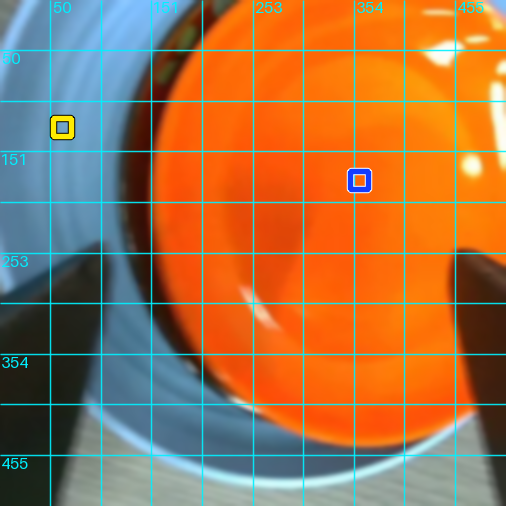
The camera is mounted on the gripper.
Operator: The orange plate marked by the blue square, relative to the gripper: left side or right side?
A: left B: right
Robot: B
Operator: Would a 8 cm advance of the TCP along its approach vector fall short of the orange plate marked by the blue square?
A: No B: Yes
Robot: A
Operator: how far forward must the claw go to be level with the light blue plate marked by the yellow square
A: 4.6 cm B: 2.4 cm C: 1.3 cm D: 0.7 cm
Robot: A
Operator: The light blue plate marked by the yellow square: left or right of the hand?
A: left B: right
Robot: A
